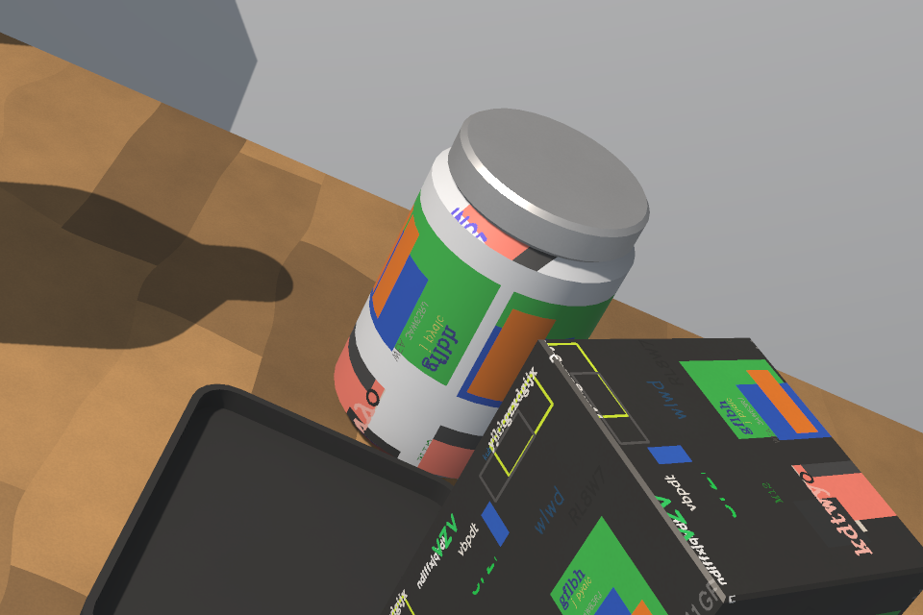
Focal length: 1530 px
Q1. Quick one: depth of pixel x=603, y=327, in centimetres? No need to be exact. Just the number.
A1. 72

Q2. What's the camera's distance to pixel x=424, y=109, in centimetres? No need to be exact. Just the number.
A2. 79

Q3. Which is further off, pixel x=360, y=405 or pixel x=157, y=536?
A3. pixel x=360, y=405

